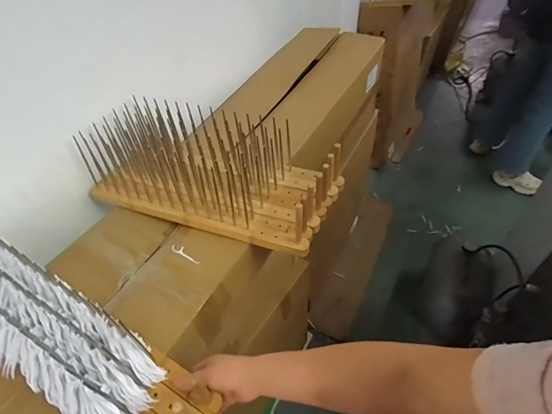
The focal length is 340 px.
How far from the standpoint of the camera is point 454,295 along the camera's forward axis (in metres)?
1.326

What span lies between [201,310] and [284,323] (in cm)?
96.7

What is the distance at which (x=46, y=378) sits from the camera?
1.391ft

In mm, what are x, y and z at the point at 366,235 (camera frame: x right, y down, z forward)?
(456, 145, 1709)

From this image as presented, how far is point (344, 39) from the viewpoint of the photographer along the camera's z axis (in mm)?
1164

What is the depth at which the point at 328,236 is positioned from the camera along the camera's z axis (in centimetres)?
165.9

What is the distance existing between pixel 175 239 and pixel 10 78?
665mm

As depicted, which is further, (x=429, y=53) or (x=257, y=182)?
(x=429, y=53)

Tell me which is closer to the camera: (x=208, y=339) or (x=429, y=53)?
(x=208, y=339)

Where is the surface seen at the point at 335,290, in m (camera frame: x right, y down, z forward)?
(0.283, 0.393, 1.608)

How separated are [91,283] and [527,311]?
3.810 feet

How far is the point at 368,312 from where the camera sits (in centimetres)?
157.0

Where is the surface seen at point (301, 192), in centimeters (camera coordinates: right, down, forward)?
(5.3, -3.0, 71.0)

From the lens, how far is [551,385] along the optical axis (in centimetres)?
23.2

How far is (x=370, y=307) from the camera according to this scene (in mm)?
1578

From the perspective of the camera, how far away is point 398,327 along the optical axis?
59.64 inches

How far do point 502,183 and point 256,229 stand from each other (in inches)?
80.44

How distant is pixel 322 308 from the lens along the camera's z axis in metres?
1.557

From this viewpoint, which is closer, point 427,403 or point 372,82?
point 427,403

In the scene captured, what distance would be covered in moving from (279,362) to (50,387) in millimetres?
283

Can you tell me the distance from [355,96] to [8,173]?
104.8cm

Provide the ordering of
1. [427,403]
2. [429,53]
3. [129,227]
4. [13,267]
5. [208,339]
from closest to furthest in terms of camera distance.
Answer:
[427,403] < [13,267] < [208,339] < [129,227] < [429,53]

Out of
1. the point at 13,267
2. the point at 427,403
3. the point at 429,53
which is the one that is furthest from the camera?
the point at 429,53
